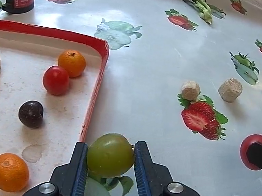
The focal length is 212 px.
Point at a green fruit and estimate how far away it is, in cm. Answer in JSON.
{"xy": [110, 156], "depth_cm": 11.0}
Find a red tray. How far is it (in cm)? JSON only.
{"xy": [94, 88], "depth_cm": 23.6}
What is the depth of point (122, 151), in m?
0.112
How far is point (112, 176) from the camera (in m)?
0.114
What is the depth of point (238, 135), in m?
0.249
